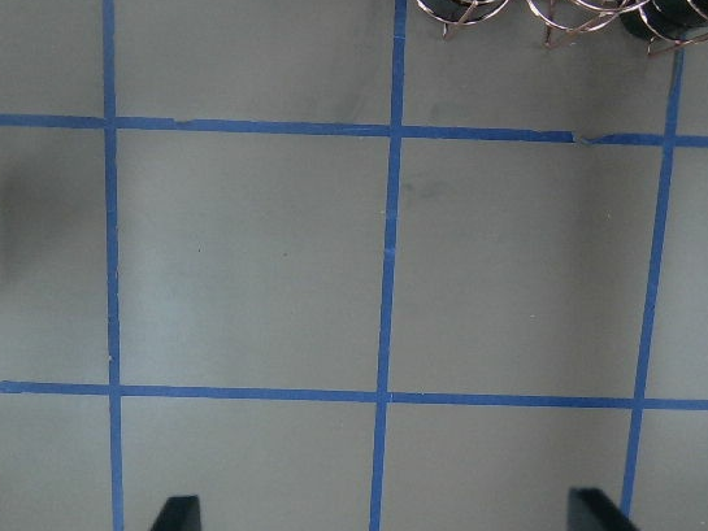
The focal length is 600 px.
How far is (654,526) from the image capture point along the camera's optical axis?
576 mm

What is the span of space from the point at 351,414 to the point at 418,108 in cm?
28.0

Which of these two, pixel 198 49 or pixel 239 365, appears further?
pixel 239 365

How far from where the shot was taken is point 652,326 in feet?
1.801

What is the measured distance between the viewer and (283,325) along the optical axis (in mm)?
538

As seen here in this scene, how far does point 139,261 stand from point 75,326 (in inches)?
3.31

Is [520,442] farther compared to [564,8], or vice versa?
[520,442]

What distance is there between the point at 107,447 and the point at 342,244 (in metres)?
0.288

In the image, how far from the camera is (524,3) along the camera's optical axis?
508mm

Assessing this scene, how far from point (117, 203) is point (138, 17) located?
15.6 cm

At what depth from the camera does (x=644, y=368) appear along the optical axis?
0.554 metres

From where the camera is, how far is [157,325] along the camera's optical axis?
0.534m

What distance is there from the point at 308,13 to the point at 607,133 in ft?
0.899

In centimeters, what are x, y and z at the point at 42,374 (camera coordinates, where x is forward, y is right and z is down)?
(53.7, -28.3, 9.9)

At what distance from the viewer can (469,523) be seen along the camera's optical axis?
570mm

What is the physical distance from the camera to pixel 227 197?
52.1 centimetres

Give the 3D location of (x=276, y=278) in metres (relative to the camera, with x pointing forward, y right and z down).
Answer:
(0.532, -0.069, 0.012)

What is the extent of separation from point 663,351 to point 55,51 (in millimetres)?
594

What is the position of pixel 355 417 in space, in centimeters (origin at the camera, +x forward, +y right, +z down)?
(55.2, 0.1, 14.1)

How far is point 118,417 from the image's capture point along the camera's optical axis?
21.43 inches
